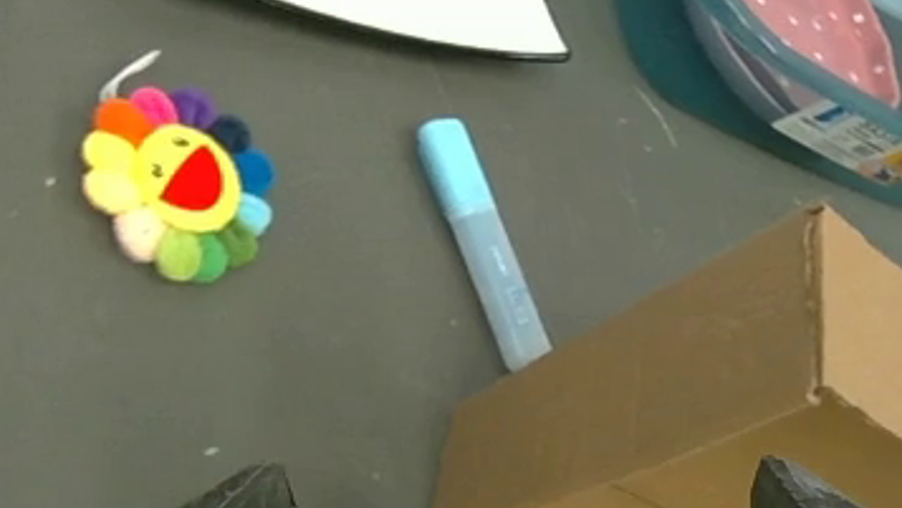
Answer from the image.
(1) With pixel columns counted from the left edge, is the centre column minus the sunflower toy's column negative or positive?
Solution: positive
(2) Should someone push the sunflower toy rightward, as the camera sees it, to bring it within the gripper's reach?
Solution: yes
